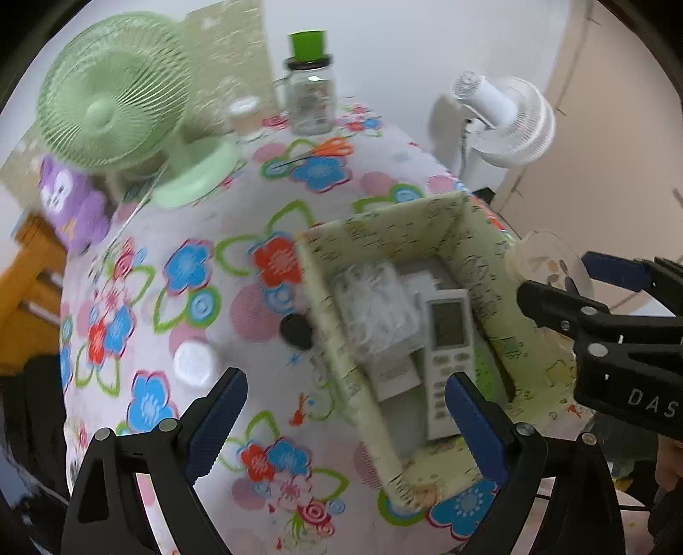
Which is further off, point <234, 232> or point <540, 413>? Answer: point <234, 232>
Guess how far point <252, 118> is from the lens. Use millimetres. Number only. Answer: 352
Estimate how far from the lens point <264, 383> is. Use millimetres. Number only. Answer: 232
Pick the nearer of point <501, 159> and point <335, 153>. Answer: point <335, 153>
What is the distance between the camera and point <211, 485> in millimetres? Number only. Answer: 187
